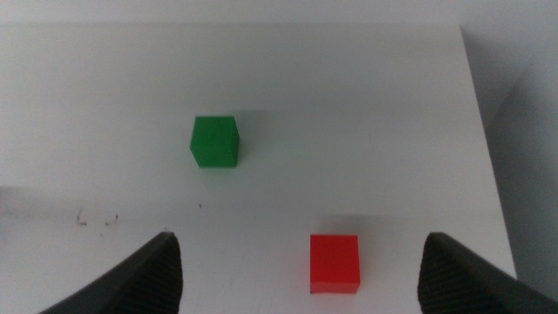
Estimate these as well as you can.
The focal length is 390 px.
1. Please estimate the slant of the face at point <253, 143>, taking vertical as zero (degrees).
about 90°
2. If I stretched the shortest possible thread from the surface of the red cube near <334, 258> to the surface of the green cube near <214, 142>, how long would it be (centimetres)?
about 13.8 centimetres
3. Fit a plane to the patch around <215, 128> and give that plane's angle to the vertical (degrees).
about 89°
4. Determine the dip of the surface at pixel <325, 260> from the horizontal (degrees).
about 1°
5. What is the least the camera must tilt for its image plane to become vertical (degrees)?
about 60°
